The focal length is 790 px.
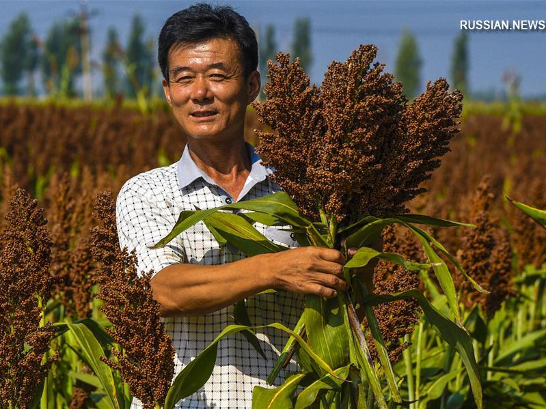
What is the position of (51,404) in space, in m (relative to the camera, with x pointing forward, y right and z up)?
(2.68, -0.74, -0.67)

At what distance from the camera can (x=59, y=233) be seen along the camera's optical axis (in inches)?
142

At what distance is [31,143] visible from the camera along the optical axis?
36.4 ft

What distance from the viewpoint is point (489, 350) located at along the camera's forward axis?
4354mm

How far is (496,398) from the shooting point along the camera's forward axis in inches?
167

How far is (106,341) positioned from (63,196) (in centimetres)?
187

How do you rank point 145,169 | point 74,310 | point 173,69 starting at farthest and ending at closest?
point 145,169 → point 74,310 → point 173,69

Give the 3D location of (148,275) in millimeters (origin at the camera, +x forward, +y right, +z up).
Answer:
(2008, -314, -179)

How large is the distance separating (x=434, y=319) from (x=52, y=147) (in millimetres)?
8366

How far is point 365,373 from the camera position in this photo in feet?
7.49

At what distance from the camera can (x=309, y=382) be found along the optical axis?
225 centimetres

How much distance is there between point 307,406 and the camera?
2.18 meters

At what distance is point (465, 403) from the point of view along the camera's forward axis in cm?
406

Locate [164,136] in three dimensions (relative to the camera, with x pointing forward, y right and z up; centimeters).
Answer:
(1177, -161, 101)

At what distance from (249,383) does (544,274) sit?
3542 mm

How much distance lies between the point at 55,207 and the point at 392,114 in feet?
8.97

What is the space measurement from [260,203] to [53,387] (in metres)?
1.69

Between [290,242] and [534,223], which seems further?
[534,223]

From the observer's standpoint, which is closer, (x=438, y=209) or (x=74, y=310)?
(x=74, y=310)

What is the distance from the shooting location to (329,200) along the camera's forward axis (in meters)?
1.98

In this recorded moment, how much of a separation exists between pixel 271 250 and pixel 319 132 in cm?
42

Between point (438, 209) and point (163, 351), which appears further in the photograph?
point (438, 209)

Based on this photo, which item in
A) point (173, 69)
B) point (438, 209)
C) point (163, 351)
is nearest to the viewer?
point (163, 351)
